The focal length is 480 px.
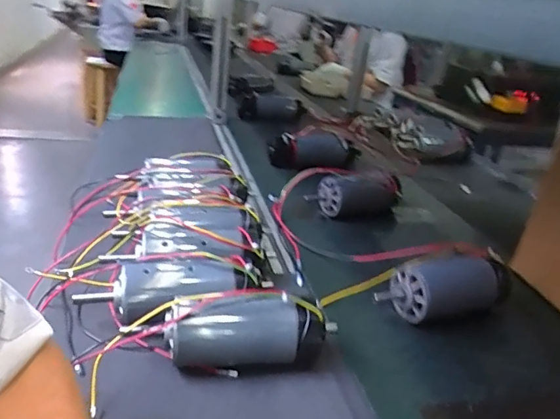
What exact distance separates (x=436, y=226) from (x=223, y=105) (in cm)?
85.4

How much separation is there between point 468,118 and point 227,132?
0.80m

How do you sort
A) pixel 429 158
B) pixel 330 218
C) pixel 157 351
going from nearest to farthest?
pixel 157 351 → pixel 330 218 → pixel 429 158

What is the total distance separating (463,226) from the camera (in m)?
1.00

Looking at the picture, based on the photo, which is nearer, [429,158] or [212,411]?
[212,411]

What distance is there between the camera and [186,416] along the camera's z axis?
48.0 cm

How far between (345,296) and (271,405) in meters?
0.23

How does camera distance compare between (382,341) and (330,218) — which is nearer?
(382,341)

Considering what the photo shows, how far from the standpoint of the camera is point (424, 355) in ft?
1.99

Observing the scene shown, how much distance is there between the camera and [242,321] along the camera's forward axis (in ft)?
1.71

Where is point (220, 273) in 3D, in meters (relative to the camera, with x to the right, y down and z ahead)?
(-0.073, 0.079, 0.582)

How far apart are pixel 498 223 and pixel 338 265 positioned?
0.59 meters

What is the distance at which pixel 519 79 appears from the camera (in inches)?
60.31

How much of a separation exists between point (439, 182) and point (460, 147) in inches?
12.02

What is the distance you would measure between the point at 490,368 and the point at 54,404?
0.50 metres

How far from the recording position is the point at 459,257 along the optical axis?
0.71m

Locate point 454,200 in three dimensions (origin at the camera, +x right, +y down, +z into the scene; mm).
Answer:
(434, -22, 1187)

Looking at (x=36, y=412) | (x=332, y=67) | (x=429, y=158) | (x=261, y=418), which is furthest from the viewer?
(x=332, y=67)

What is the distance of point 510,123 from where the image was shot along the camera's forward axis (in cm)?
153.0

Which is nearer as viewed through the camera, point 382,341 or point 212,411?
point 212,411

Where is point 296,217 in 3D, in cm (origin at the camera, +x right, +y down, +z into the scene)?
(3.3, 1.7, 97.7)

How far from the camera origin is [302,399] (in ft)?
1.66

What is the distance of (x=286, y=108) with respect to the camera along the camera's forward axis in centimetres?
173.7
